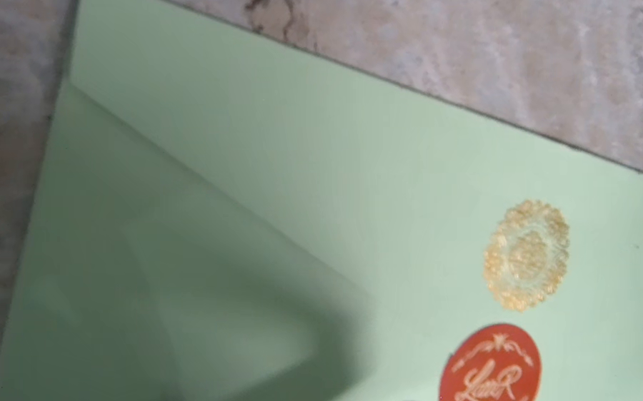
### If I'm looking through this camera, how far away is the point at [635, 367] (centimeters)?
15.3 cm

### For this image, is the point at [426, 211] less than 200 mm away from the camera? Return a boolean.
true

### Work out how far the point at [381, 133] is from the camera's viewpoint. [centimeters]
10.2 cm

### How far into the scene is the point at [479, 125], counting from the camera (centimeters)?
11.1 cm

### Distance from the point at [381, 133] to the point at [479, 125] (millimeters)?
25 mm

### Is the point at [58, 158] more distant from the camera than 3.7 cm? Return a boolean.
true

